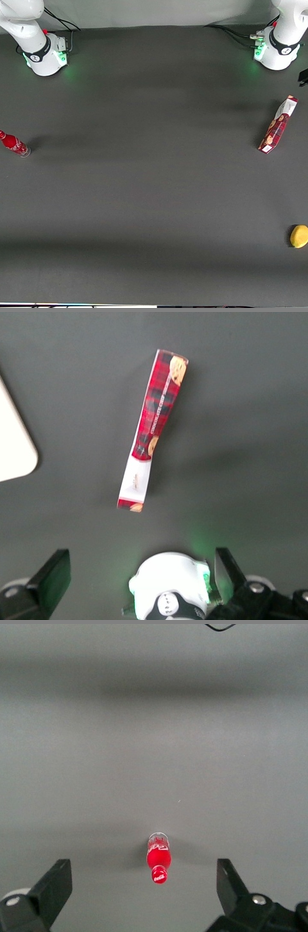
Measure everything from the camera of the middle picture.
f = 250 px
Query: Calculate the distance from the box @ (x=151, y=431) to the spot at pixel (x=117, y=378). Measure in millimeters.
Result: 118 millimeters
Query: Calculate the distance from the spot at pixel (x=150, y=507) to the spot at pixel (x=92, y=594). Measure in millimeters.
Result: 292 millimeters
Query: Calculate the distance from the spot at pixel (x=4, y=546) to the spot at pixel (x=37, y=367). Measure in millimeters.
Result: 390 millimeters
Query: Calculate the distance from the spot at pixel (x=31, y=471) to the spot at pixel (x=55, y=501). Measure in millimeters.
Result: 76 millimeters
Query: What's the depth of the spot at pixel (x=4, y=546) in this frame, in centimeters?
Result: 54.4 centimeters
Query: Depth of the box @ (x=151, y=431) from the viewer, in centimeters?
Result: 36.6 centimeters
